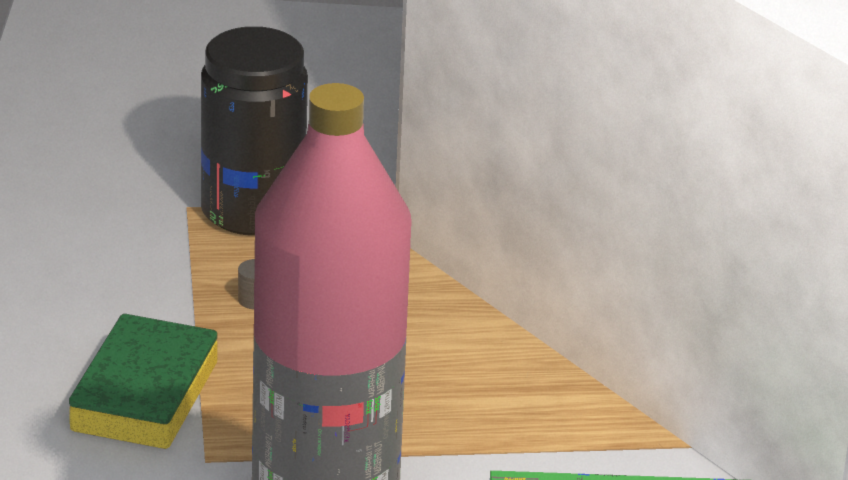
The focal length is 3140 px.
Ranking the point at [273, 20] and the sponge at pixel [143, 381] by distance from the camera, which comes out farther?
the point at [273, 20]

What's the depth to the bottle at pixel [330, 306]?
174 centimeters

From this vantage point, how far off is the point at [286, 56]?
211 centimeters

Looking at this photo, is the point at [247, 83] or the point at [389, 35] farther from where the picture was taken?
the point at [389, 35]

Find the distance between the jar at pixel [248, 120] and the camera.
211 centimeters

Quick one: depth of the point at [548, 77]?
197 centimeters

From the viewpoint of this shot, is the point at [238, 177] under 120 centimeters away? True or false?
false

